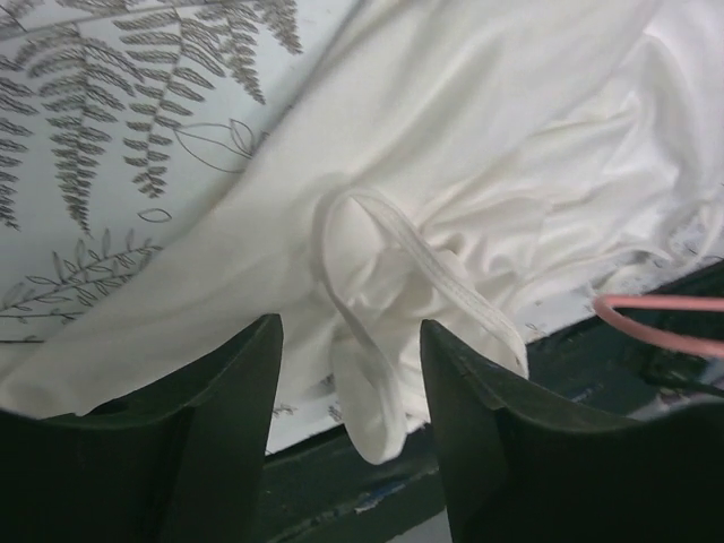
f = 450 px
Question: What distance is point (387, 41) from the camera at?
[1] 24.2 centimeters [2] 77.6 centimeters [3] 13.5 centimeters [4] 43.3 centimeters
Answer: 3

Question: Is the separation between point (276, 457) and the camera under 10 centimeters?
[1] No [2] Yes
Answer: 1

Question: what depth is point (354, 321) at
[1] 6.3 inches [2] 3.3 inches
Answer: 1

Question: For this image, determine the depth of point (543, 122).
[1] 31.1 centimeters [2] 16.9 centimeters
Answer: 2

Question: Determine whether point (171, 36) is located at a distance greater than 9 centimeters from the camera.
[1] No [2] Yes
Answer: 2

